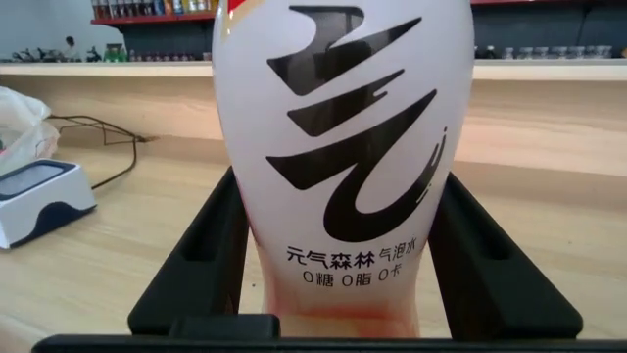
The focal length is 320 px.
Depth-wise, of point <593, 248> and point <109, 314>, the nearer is point <109, 314>.
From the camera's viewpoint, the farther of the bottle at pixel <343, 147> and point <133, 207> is point <133, 207>.
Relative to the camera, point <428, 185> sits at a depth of 8.2 cm.
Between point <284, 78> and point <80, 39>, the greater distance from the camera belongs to point <80, 39>.
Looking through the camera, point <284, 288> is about 9.8 cm away.
